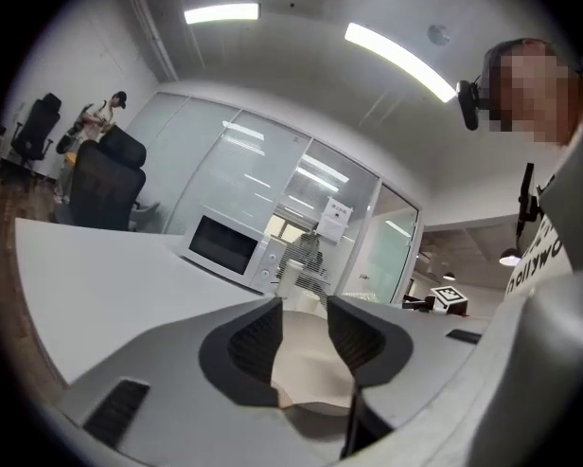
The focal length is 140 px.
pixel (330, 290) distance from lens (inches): 65.9
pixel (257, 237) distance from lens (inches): 23.9
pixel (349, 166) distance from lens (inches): 69.1
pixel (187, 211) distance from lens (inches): 57.9
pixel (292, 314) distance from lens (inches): 15.9
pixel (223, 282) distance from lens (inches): 22.2
